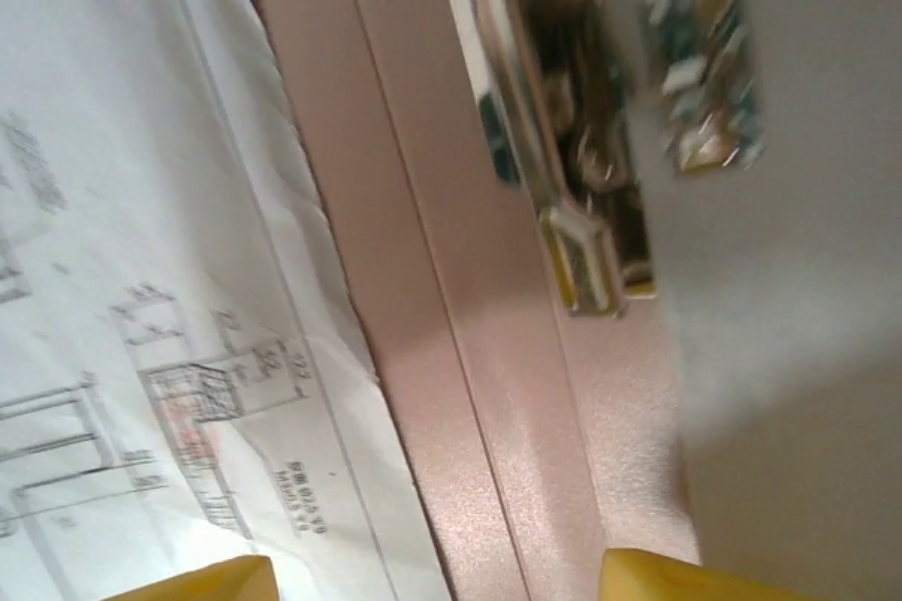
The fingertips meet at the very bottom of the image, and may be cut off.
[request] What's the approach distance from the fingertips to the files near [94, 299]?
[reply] around 44 millimeters
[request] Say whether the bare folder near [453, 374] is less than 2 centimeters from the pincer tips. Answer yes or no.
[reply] no
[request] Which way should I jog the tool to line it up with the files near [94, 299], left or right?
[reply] left
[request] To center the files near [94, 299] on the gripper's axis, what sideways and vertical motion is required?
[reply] left: 68 millimeters / up: 31 millimeters
